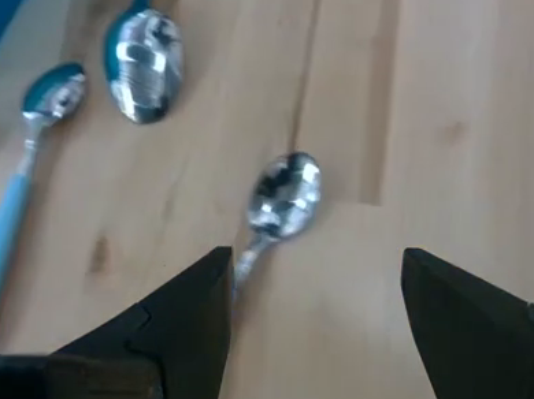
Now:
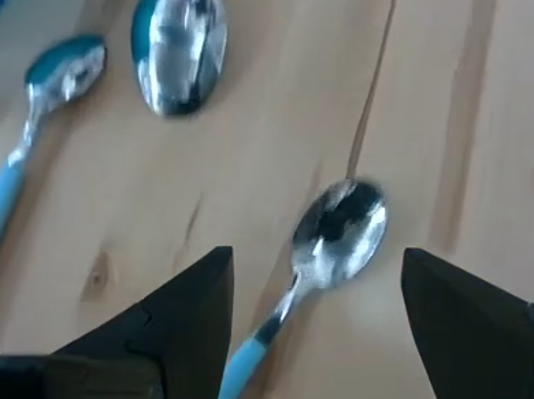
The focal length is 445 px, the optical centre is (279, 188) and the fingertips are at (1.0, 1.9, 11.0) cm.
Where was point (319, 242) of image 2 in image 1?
[269, 206]
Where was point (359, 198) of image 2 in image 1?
[298, 166]
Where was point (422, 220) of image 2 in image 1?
[352, 181]
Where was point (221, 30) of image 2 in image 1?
[177, 47]
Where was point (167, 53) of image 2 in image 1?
[136, 71]
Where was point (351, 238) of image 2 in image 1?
[294, 199]
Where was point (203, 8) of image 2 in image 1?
[161, 31]
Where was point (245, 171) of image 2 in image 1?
[208, 159]
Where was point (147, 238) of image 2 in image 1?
[134, 223]
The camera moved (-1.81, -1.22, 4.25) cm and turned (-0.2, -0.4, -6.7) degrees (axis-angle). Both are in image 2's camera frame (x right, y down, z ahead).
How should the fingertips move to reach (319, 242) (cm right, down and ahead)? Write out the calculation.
In image 1: (269, 206)
Lens distortion: small
With the camera's turn undone = (269, 206) rotated by (0.2, 0.4, 6.7) degrees = (270, 203)
Parallax in x = 270 - 319 = -49 px
Pixels from centre = 270 - 279 = -9 px
Depth = (focal length * move right - pixels from centre * move ahead) / parallax = (445 * (-1.81) - (-9) * 4.25) / (-49) = (-805.45 - (-38.25)) / (-49) = -767.2 / (-49) = 15.7 cm
Right of the camera = (x - centre x) * depth / focal length = (319 - 279) * 15.7 / 445 = 1.4 cm
Down from the camera = (y - centre y) * depth / focal length = (242 - 188) * 15.7 / 445 = 1.9 cm
From the fingertips = (right, down, depth) - fingertips = (1.4, 1.9, 15.7) - (1.0, 1.9, 11.0) = (0.4, 0.0, 4.7) cm
Is that point where the fingertips would close? no
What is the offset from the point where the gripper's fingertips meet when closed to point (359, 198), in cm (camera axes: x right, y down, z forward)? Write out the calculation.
In image 1: (298, 166)
Lens distortion: small
With the camera's turn undone = (298, 166) rotated by (0.2, 0.4, 6.7) degrees = (304, 167)
Parallax in x = 304 - 359 = -55 px
Pixels from centre = 304 - 279 = 25 px
Depth = (focal length * move right - pixels from centre * move ahead) / parallax = (445 * (-1.81) - 25 * 4.25) / (-55) = (-805.45 - 106.25) / (-55) = -911.7 / (-55) = 16.6 cm
Right of the camera = (x - centre x) * depth / focal length = (359 - 279) * 16.6 / 445 = 3.0 cm
Down from the camera = (y - centre y) * depth / focal length = (198 - 188) * 16.6 / 445 = 0.4 cm
From the fingertips = (right, down, depth) - fingertips = (3.0, 0.4, 16.6) - (1.0, 1.9, 11.0) = (2.0, -1.5, 5.6) cm
Is that point where the fingertips would close? no
